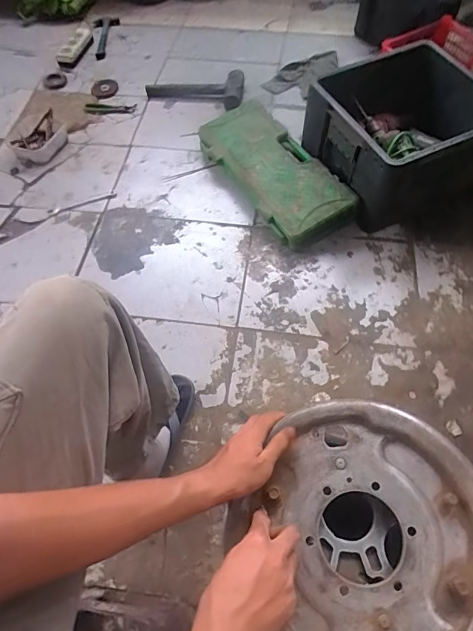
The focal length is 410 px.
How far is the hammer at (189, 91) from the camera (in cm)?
129.9
